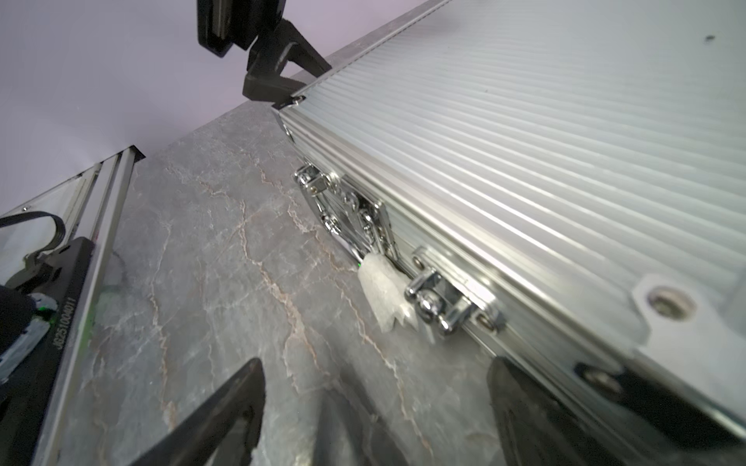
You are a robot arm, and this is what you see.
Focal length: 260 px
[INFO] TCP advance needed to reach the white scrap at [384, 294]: 0.024 m
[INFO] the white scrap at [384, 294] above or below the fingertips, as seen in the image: above
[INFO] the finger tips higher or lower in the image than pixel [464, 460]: higher
